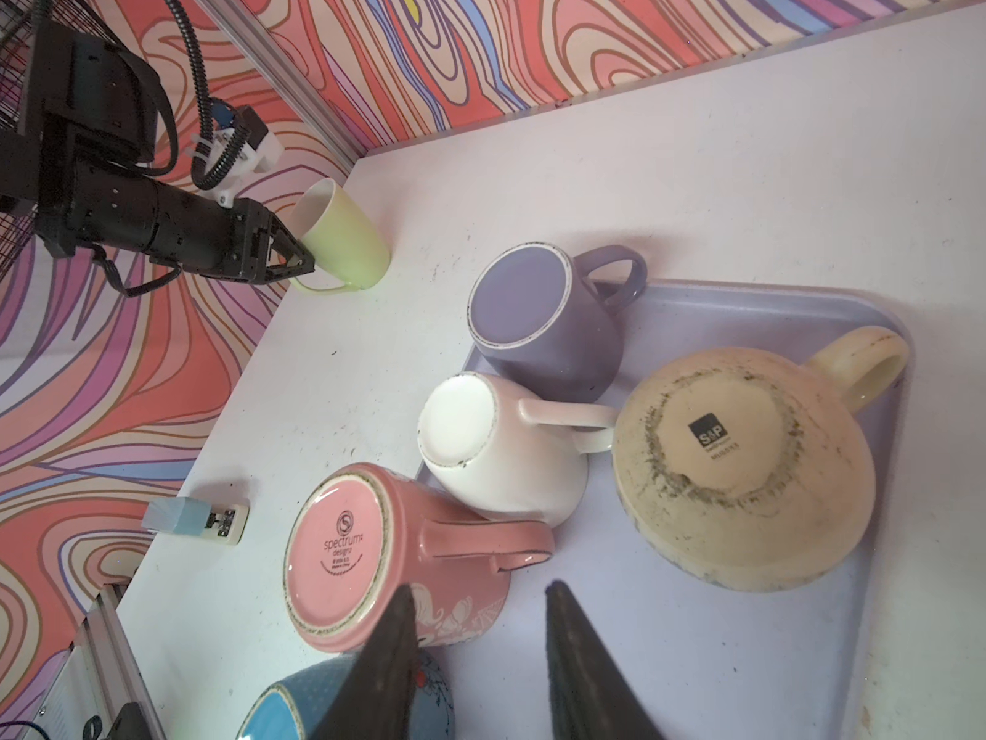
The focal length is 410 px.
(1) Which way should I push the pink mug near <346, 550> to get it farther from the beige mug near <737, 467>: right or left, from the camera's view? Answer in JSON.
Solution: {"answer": "left"}
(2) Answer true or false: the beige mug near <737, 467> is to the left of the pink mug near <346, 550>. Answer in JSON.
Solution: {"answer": "false"}
